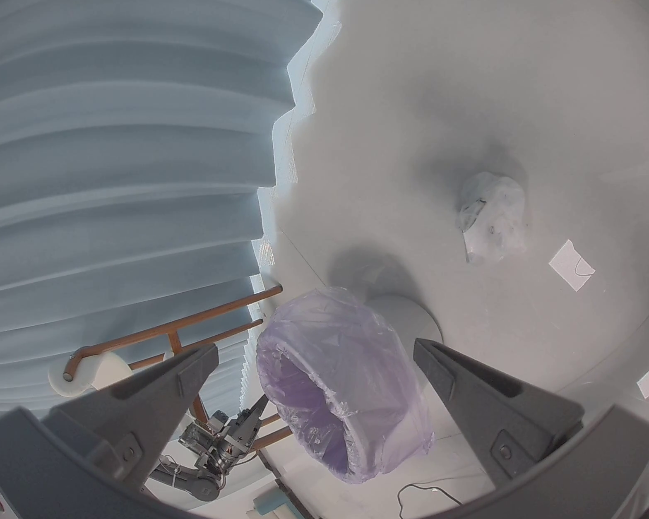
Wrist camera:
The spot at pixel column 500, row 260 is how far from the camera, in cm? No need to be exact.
23

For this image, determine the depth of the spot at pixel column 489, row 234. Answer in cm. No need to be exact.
20

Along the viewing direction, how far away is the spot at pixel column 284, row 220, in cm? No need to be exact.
62

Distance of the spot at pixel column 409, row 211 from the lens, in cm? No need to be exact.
31

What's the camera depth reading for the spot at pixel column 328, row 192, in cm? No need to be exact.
44

